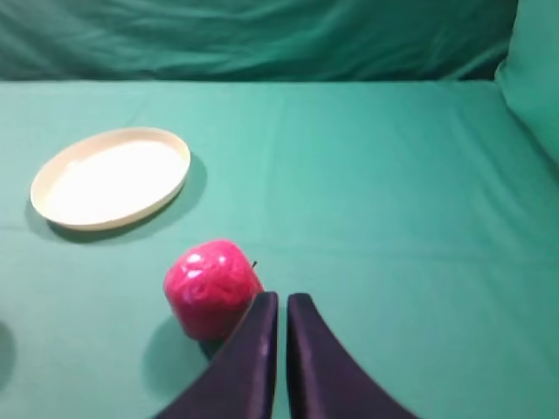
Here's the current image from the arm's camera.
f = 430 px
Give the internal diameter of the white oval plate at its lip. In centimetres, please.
Approximately 18 centimeters

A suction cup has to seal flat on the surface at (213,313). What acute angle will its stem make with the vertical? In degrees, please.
Approximately 69°

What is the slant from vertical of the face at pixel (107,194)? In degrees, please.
Approximately 90°

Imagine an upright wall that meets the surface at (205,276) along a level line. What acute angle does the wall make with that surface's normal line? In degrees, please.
Approximately 22°

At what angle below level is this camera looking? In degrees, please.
Approximately 43°

